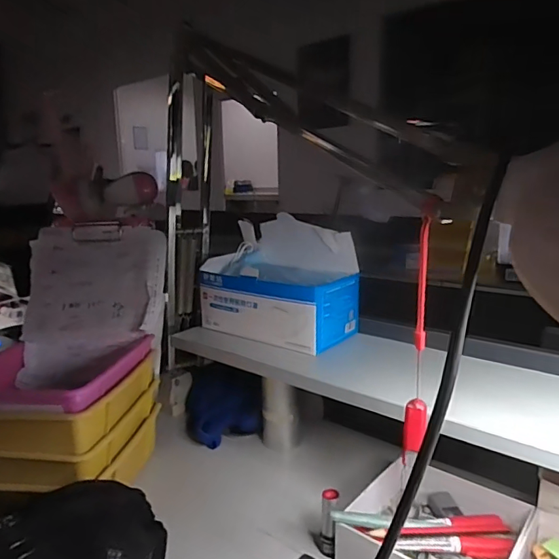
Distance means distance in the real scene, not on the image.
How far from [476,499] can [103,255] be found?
496 mm

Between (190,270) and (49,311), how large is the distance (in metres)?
0.178

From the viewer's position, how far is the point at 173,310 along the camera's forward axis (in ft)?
2.086

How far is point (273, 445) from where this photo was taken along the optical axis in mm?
599

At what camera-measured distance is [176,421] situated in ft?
2.230

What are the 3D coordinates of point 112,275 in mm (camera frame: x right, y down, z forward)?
(-203, -5, 572)

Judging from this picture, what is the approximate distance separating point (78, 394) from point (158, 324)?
16.8 cm

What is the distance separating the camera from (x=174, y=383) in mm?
701

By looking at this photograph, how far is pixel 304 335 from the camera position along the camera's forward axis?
54.0 cm

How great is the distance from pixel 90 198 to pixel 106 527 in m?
0.483

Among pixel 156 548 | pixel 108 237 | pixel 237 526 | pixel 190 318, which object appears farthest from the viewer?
pixel 190 318

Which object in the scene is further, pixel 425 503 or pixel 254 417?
pixel 254 417

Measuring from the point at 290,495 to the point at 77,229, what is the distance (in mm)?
428

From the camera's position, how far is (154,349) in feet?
1.898

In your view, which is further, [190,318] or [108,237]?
[190,318]

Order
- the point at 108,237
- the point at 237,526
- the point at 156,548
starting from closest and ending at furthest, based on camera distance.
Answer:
1. the point at 156,548
2. the point at 237,526
3. the point at 108,237

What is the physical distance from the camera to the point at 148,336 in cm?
56.1

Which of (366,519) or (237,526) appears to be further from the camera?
(237,526)

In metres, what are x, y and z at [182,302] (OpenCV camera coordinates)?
(-0.133, 0.031, 0.643)

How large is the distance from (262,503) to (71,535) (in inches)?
10.07

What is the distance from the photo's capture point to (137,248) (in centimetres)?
59.1

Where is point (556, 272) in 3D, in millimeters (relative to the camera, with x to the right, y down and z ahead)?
(98, -2, 166)

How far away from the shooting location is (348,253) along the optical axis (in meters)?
0.582
